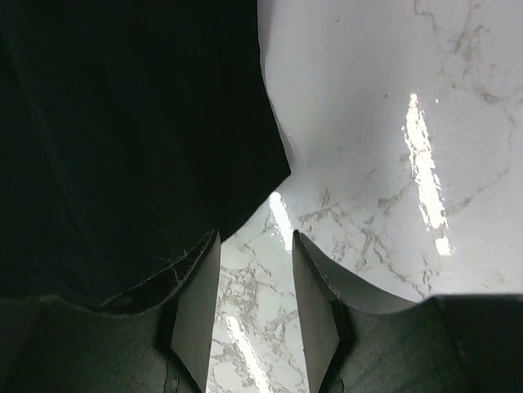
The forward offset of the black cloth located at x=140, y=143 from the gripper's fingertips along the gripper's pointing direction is 5.8 centimetres.
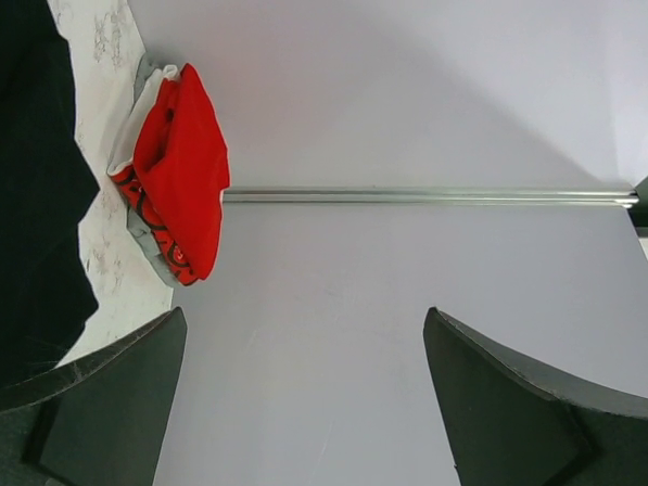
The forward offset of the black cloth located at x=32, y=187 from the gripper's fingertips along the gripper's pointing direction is 12.4 centimetres.
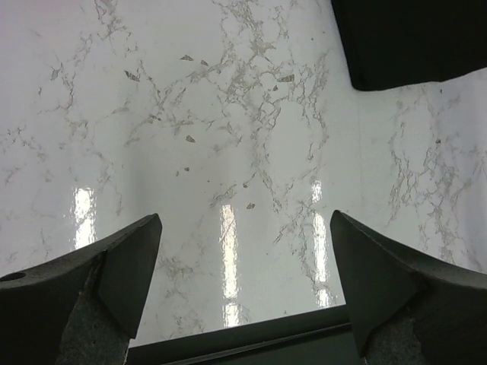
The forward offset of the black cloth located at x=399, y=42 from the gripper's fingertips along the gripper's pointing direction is 33.6 centimetres.
